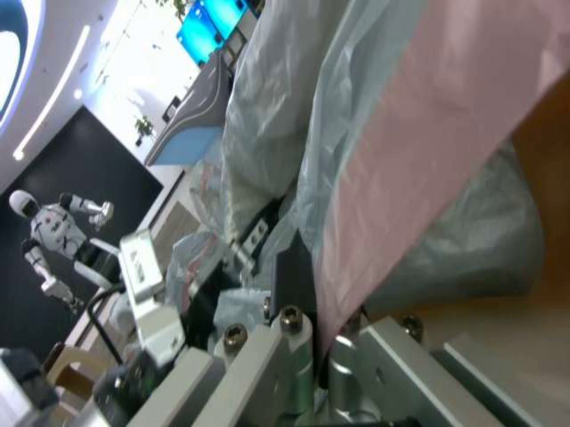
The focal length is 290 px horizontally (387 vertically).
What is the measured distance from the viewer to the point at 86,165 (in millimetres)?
4494

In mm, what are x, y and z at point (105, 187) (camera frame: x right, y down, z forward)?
(-2881, -347, 4593)

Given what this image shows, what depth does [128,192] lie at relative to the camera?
15.595 ft

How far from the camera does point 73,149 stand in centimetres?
444.7

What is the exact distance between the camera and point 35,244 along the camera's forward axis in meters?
2.112

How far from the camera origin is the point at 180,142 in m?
4.768

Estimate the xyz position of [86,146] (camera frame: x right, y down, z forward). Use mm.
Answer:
(-3133, -827, 4522)

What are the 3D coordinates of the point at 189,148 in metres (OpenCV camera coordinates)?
(-1.620, -0.849, 4.848)

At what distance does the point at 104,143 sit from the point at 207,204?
15.321 feet

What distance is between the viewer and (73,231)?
2.201m

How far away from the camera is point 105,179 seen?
4.602 meters

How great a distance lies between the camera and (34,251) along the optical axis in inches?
82.52

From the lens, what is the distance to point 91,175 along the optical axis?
14.808 ft
